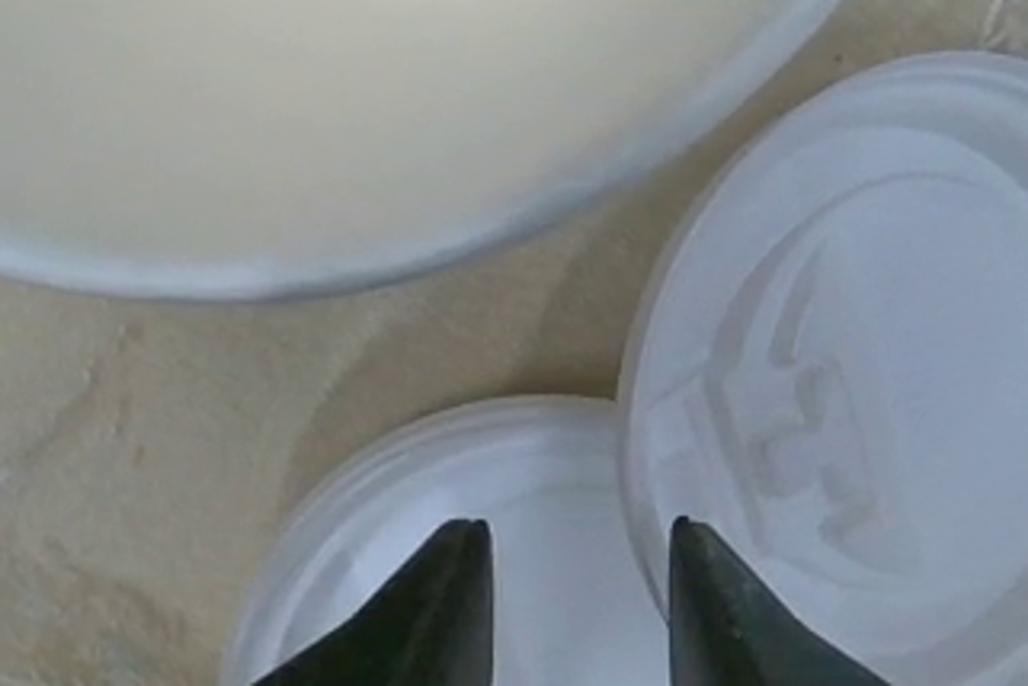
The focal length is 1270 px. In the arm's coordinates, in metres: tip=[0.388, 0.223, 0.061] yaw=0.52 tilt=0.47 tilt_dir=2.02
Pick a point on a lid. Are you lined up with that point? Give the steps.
Lid: pixel (930, 351)
Spot straight below the gripper: (571, 407)
Error right in the image ≈ 0.052 m
Error up in the image ≈ 0.010 m
Image right, in the arm's axes = (cos(yaw), sin(yaw)) = (cos(0.52), sin(0.52)) = (0.868, 0.497)
Image up, in the arm's axes = (-sin(yaw), cos(yaw)) = (-0.497, 0.868)
Move = error right × image right + error up × image up = 0.052 × (0.868, 0.497) + 0.010 × (-0.497, 0.868) = (0.040, 0.035) m
Target = tip + move = (0.388, 0.223) + (0.040, 0.035) = (0.428, 0.258) m
Length of the move = √(0.040² + 0.035²) = 0.053 m
Lined up (within 0.02 m)? 0.053 ≥ 0.02, so no
